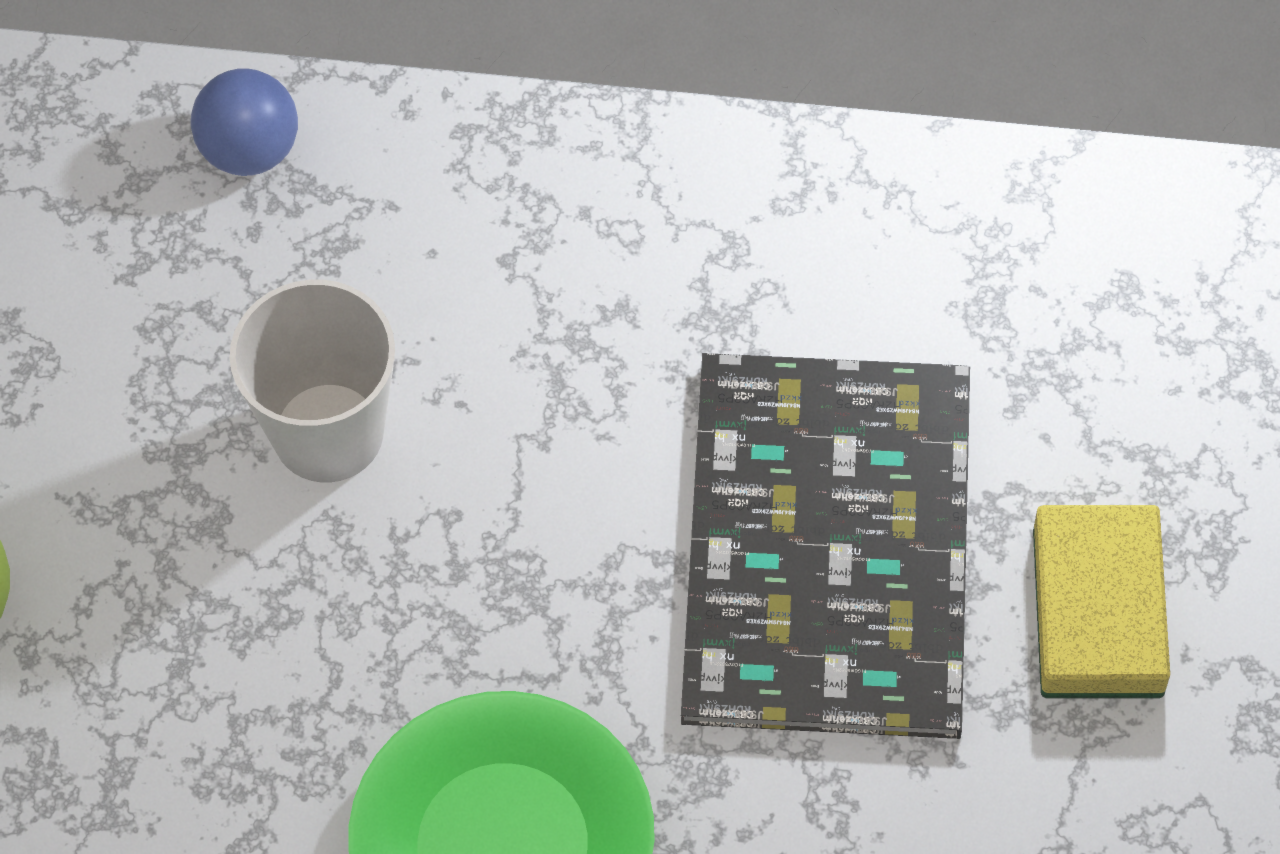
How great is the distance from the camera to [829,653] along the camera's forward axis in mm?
1844

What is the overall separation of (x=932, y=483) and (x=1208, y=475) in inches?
5.63

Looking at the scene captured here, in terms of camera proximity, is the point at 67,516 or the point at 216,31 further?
the point at 216,31

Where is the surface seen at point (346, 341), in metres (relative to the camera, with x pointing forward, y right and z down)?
(1.889, -0.149, -0.044)

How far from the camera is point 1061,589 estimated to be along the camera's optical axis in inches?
72.51

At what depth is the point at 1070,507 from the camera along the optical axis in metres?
1.862

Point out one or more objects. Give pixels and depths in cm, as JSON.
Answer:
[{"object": "ball", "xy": [244, 122], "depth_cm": 194.0}, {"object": "cup", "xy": [317, 375], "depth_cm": 191.7}]

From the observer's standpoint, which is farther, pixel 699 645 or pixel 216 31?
pixel 216 31

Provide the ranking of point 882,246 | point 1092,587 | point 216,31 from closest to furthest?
point 1092,587 → point 882,246 → point 216,31

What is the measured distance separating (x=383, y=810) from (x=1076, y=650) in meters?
0.349

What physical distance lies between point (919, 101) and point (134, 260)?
110.5cm

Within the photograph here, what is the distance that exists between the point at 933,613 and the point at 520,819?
0.757ft

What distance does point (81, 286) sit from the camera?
6.422ft

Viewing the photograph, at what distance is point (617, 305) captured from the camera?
6.391ft

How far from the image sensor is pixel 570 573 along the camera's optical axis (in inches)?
73.98

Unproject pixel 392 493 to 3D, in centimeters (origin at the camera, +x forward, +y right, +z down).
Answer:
(190.1, -12.7, 3.4)

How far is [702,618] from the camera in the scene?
1853 mm

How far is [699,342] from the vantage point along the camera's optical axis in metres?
1.938
